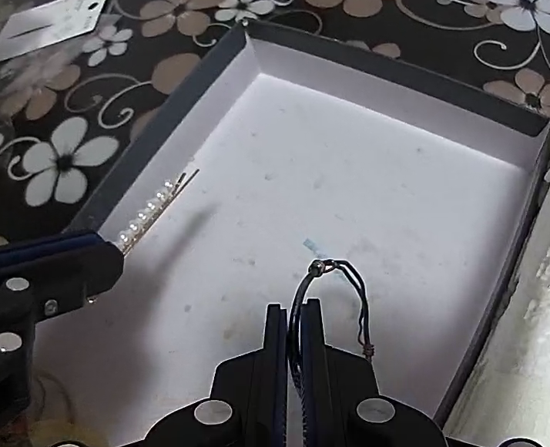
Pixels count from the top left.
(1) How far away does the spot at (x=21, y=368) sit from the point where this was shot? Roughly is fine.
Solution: 10 cm
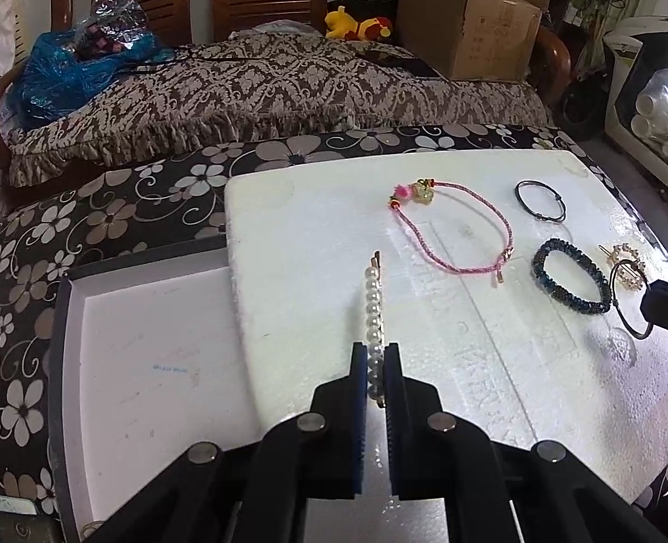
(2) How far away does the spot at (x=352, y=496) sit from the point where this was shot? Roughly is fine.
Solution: 7 cm
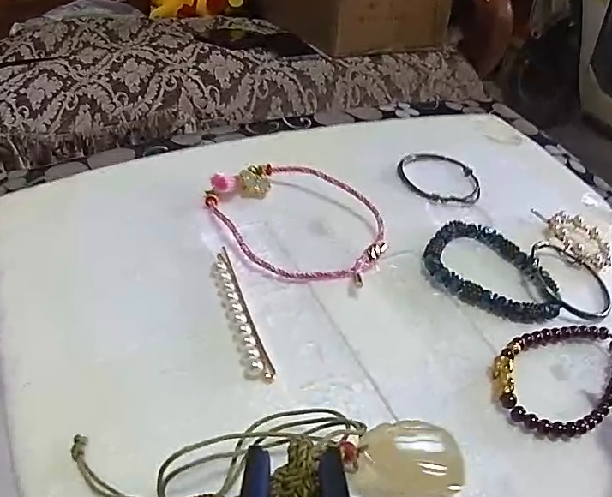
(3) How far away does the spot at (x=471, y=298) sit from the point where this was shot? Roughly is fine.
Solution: 21 cm
